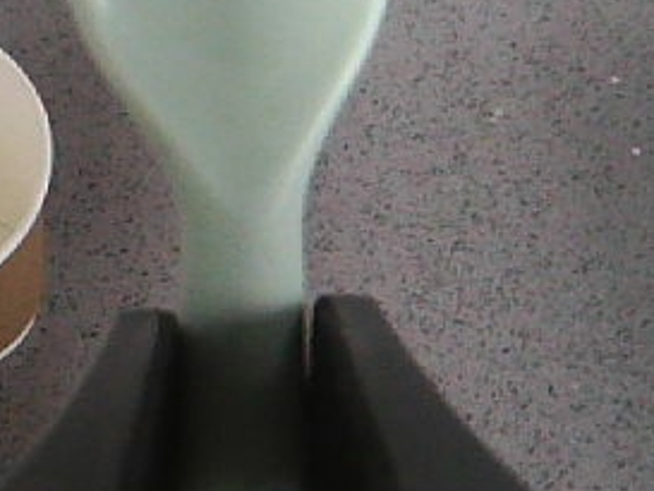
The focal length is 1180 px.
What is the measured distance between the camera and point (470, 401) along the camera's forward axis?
45.3cm

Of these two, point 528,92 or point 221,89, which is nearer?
point 221,89

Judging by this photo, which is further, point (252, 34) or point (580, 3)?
point (580, 3)

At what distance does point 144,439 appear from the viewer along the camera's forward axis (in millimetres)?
92

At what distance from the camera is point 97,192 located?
465mm

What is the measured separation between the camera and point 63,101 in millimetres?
475

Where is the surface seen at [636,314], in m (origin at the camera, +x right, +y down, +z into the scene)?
(0.118, 0.025, 0.473)

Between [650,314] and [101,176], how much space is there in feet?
0.72

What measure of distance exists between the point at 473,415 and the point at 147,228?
0.14 metres

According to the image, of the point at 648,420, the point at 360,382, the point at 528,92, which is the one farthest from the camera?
the point at 528,92

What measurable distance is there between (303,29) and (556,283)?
1.211 feet

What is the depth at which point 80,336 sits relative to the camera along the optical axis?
1.459 ft

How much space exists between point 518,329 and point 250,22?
36.0 cm

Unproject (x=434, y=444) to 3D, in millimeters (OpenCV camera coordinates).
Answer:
(8, 15, 92)

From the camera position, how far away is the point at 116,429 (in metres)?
0.09

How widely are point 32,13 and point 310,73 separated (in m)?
0.40

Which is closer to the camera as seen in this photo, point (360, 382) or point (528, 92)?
point (360, 382)

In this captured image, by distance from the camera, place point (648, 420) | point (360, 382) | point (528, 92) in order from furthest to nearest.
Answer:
point (528, 92)
point (648, 420)
point (360, 382)

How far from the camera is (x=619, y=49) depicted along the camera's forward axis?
20.30 inches

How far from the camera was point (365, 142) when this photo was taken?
486 mm

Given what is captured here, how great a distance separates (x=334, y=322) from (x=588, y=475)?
1.171 feet

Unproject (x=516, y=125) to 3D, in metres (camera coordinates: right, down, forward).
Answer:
(0.079, -0.050, 0.497)

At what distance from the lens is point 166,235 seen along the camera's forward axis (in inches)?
18.17
